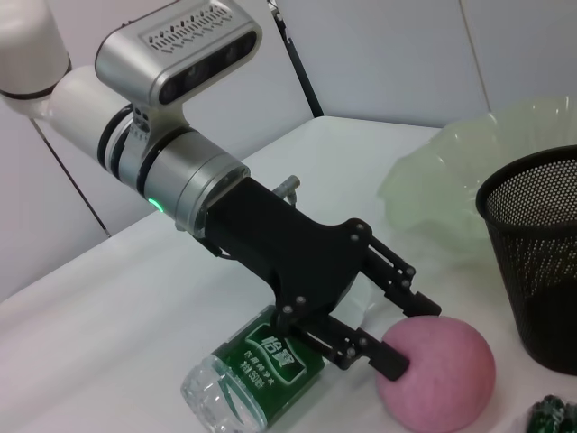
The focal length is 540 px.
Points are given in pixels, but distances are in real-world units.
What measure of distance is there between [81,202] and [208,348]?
46.3 centimetres

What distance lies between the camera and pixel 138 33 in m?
0.26

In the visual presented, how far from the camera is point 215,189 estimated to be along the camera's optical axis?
1.040ft

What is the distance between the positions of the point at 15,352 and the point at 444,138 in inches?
20.84

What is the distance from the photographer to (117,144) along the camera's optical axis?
33.1 centimetres

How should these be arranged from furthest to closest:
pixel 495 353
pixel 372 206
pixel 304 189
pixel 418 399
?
1. pixel 304 189
2. pixel 372 206
3. pixel 495 353
4. pixel 418 399

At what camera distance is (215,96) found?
888 millimetres

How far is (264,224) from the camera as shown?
0.31m

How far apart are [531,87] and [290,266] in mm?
370

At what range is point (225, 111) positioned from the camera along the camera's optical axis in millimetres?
902

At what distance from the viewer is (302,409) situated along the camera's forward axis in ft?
1.21

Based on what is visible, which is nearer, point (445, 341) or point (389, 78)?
point (445, 341)

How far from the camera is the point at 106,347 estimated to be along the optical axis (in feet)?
1.82

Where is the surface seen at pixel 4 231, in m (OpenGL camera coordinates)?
(-0.425, -0.020, -0.806)

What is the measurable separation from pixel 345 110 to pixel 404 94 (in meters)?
0.17

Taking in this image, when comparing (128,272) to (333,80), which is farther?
(333,80)

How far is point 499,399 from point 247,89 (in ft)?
2.29

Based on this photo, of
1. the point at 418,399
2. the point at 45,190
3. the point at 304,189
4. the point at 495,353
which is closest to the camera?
the point at 418,399

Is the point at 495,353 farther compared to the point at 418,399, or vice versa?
the point at 495,353

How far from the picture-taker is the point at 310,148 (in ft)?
2.73

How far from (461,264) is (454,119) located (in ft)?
0.94

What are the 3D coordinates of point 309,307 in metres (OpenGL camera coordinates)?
(0.008, -0.047, -0.288)

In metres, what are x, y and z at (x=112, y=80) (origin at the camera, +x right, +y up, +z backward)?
(-0.089, 0.067, -0.267)
